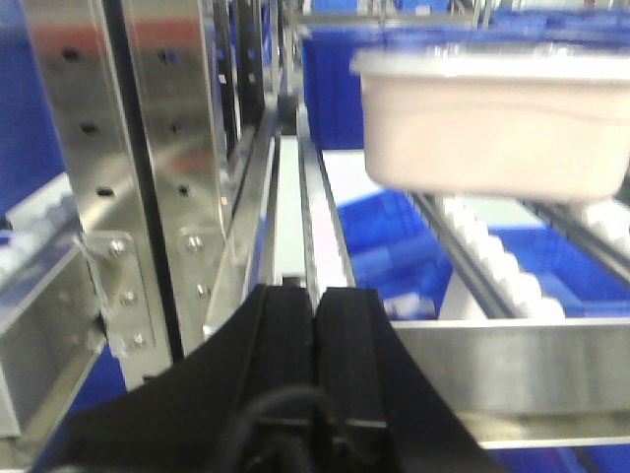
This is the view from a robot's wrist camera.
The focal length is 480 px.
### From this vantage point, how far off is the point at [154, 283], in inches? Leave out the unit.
15.5

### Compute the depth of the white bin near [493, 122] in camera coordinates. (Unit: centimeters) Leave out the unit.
51.2

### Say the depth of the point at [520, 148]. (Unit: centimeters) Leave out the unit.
51.7

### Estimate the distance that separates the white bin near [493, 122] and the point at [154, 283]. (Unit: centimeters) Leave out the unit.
37.3

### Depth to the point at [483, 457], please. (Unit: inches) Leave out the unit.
2.4

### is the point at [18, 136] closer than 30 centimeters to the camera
Nope

